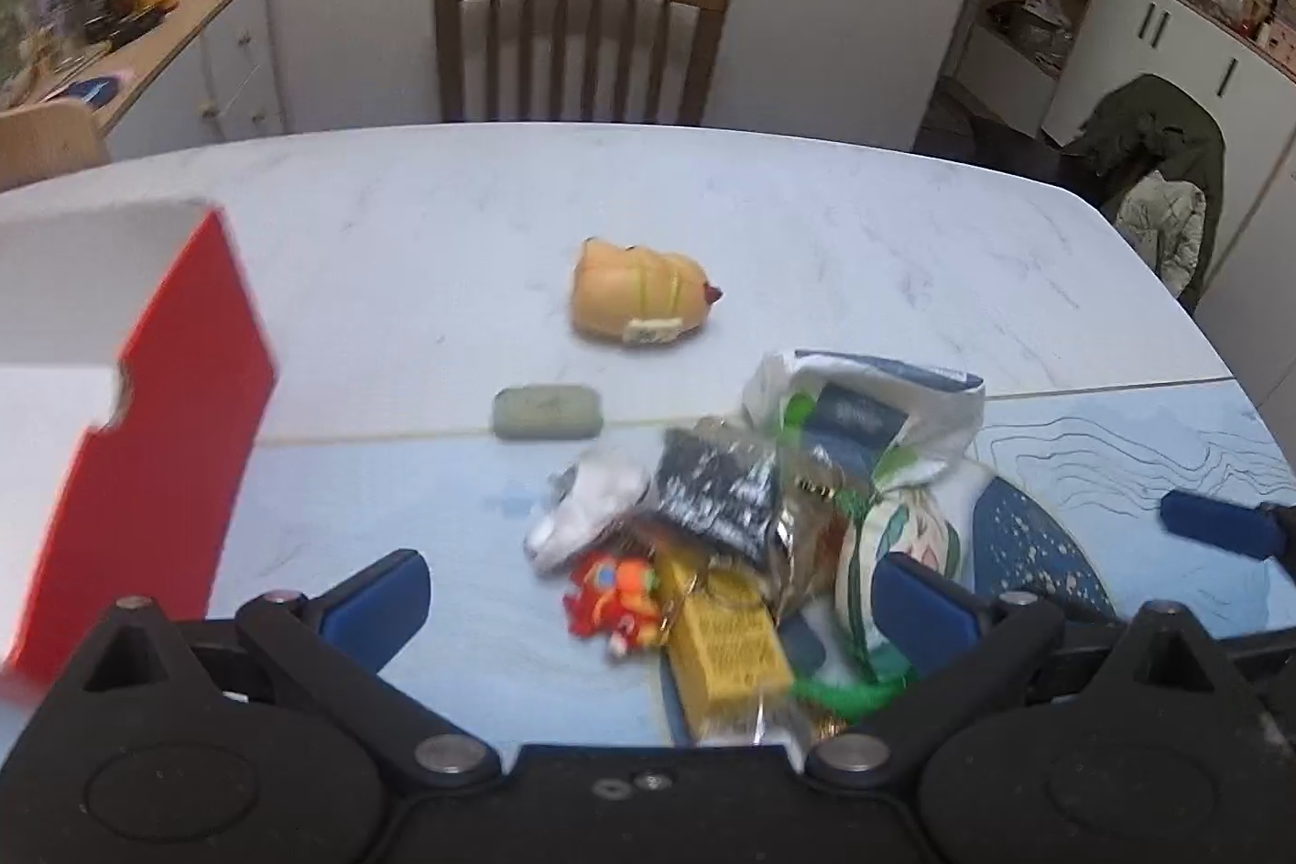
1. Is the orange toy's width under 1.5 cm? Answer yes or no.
No
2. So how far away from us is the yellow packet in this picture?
21.5 cm
